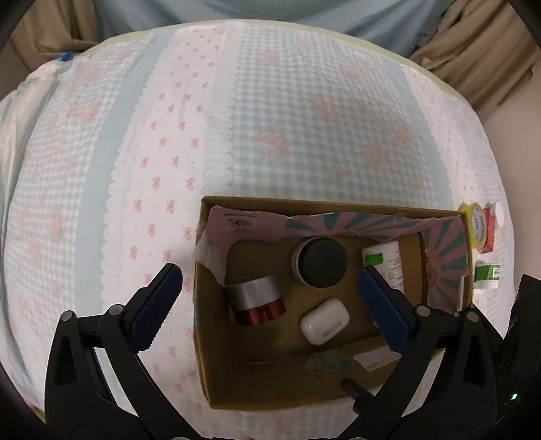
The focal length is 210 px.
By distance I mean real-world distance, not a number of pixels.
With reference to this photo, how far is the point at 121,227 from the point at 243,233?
169 mm

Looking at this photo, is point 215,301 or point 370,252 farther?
point 370,252

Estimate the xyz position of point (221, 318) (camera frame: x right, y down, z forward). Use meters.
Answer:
(-0.047, 0.106, 0.184)

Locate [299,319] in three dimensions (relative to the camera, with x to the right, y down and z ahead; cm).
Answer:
(3.7, 13.0, 22.5)

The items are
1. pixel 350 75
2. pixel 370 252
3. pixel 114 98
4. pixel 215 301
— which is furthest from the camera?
pixel 350 75

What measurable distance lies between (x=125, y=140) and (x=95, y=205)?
110 millimetres

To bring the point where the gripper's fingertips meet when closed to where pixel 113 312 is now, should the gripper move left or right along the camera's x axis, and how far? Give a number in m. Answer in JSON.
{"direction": "left", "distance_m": 0.063}

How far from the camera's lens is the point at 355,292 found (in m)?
0.24

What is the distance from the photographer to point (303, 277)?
7.90 inches

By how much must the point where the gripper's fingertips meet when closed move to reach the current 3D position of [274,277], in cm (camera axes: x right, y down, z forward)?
(0.5, 3.1, 7.0)

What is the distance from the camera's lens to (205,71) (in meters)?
0.31

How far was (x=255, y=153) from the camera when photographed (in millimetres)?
271

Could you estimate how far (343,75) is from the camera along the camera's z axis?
336mm

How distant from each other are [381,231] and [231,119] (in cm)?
25.7

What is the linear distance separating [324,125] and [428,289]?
1.038 feet

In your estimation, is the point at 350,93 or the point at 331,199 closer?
the point at 331,199

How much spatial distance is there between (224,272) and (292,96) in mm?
285

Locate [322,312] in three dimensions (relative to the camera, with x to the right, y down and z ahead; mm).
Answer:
(63, 121, 221)

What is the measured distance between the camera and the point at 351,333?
226 mm

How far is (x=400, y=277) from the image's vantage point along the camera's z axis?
0.699ft

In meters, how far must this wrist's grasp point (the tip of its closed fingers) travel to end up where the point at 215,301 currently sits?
0.08

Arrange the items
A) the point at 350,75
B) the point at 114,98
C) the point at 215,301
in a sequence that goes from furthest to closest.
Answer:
the point at 350,75 → the point at 114,98 → the point at 215,301

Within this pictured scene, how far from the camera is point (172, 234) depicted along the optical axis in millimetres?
232

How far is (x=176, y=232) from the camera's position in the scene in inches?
9.17

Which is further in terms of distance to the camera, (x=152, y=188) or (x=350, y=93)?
(x=350, y=93)

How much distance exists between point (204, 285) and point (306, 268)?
102 mm

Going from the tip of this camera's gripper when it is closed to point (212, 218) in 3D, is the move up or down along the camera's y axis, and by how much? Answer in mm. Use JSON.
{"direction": "up", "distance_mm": 29}
